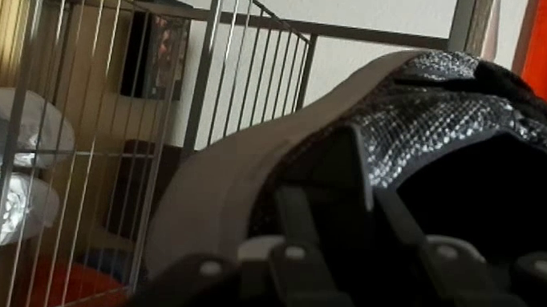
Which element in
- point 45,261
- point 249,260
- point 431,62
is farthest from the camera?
point 45,261

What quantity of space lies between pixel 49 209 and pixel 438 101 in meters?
0.79

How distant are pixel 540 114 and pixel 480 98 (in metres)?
0.02

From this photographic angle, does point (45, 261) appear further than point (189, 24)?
No

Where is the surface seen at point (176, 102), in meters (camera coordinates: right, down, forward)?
(-0.209, -0.110, 1.244)

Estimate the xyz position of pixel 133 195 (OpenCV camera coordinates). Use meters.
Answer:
(-0.282, 0.084, 1.163)

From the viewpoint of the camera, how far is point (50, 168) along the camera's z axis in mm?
915

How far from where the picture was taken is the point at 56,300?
98.8 centimetres

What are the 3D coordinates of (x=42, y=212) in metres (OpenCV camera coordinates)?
(-0.342, 0.087, 0.847)

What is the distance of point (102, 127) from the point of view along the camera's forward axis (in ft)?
3.55

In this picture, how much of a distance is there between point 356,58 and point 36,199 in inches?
25.29

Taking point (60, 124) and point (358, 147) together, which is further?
point (60, 124)

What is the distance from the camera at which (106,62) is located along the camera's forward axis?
103.4 centimetres

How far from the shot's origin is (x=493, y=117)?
0.19 metres

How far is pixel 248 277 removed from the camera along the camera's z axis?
12.6cm

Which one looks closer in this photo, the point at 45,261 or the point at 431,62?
the point at 431,62

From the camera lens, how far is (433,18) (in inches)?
43.67

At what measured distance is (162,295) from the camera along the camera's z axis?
0.11 m

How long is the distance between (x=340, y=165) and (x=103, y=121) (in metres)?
0.98

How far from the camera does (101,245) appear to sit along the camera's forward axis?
114.2 centimetres

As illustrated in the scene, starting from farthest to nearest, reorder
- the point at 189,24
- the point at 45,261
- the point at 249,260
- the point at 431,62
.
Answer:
the point at 189,24
the point at 45,261
the point at 431,62
the point at 249,260

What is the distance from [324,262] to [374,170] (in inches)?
1.86

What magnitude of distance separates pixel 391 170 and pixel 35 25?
1.664ft
